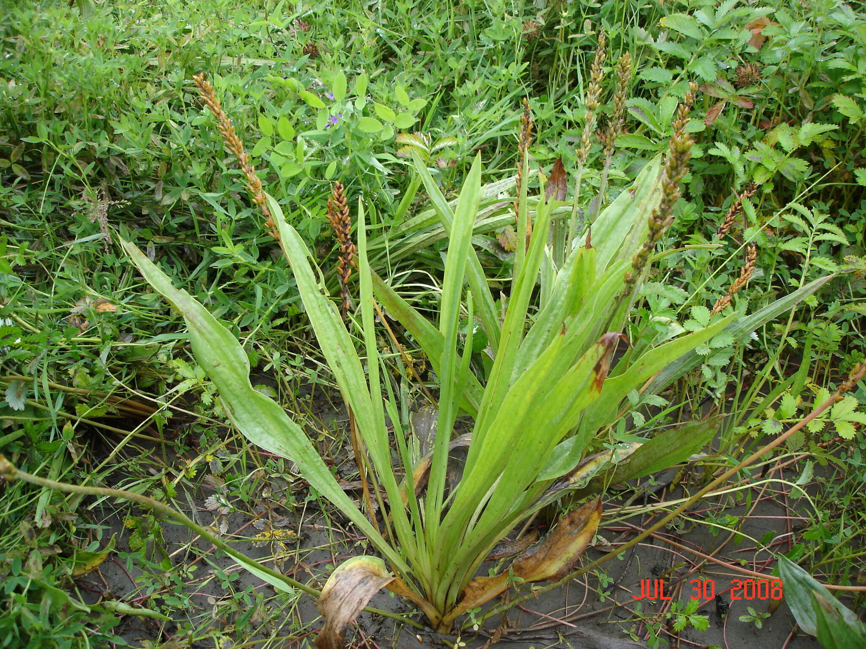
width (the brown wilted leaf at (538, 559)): 0.022 metres
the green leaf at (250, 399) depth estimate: 0.485 metres
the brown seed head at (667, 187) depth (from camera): 0.387 metres
